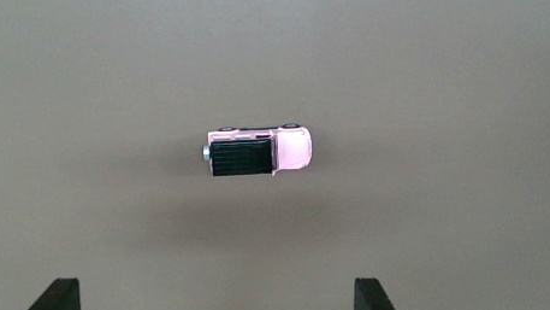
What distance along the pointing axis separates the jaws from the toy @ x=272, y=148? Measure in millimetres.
380 mm
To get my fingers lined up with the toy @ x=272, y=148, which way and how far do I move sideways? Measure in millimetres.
38 mm to the right
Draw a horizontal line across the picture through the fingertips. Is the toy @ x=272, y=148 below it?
no
